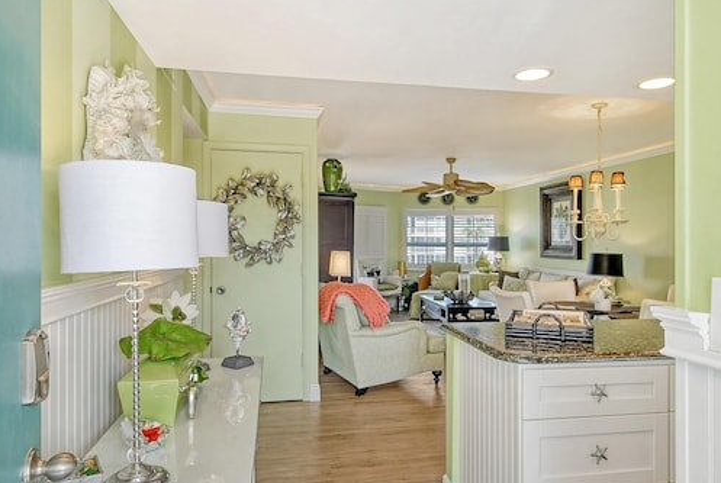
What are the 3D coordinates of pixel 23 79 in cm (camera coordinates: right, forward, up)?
(-55, 82, 27)

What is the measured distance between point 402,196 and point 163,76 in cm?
767

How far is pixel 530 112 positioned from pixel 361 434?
9.67ft

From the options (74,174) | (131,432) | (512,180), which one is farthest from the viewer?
(512,180)

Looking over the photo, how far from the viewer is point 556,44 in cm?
198

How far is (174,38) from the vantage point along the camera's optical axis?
1940 mm

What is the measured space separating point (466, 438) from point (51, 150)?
78.8 inches

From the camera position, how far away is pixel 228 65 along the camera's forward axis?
223 centimetres

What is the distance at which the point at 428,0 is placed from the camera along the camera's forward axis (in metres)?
1.62

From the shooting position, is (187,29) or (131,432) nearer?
(131,432)

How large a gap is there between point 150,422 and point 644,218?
601cm

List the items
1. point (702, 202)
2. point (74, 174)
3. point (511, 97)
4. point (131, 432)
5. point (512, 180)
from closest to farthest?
point (702, 202) < point (74, 174) < point (131, 432) < point (511, 97) < point (512, 180)

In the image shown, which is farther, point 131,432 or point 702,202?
point 131,432

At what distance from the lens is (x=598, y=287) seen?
530 centimetres

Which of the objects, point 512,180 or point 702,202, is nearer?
point 702,202

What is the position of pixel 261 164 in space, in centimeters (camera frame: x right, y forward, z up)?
(-79, 400, 62)

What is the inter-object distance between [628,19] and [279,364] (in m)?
3.32

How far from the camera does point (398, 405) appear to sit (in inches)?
158

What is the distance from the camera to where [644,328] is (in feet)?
7.42

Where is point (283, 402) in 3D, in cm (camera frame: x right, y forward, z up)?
(-62, 405, -130)

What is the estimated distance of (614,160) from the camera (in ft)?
21.1

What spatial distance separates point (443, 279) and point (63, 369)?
7888mm

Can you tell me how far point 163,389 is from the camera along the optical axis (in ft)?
5.01
